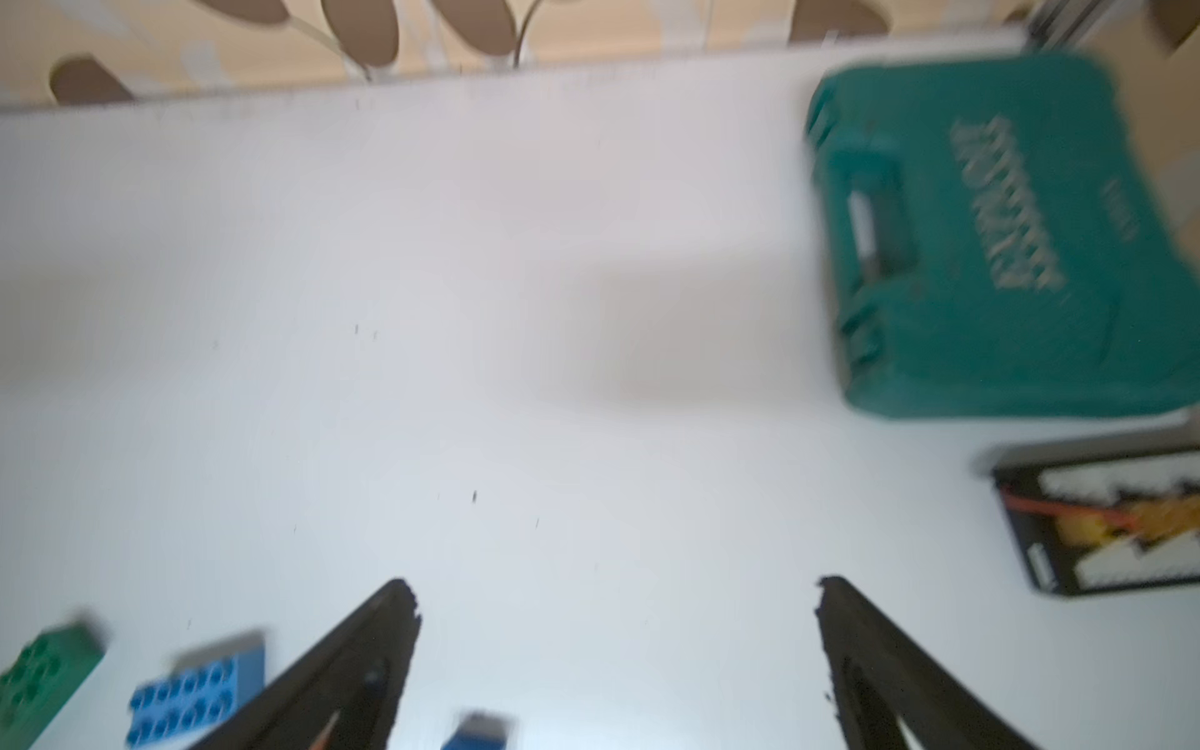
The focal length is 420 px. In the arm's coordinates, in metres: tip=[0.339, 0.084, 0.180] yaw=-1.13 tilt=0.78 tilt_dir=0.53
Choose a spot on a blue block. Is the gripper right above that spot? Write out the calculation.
Blue block: pixel (189, 701)
Spot straight below the gripper: (632, 549)
Gap right in the image ≈ -0.259 m
Gap up in the image ≈ -0.081 m
Image right, in the arm's axes = (cos(yaw), sin(yaw)) = (cos(-1.13), sin(-1.13)) = (0.427, -0.904)
Image up, in the arm's axes = (-sin(yaw), cos(yaw)) = (0.904, 0.427)
Move = gap right × image right + gap up × image up = -0.259 × (0.427, -0.904) + (-0.081) × (0.904, 0.427) = (-0.184, 0.200) m
Target = tip + move = (0.339, 0.084) + (-0.184, 0.200) = (0.155, 0.284) m
Distance to move = √((-0.184)² + 0.200²) = 0.272 m
Lined up (within 0.02 m)? 0.272 ≥ 0.02, so no
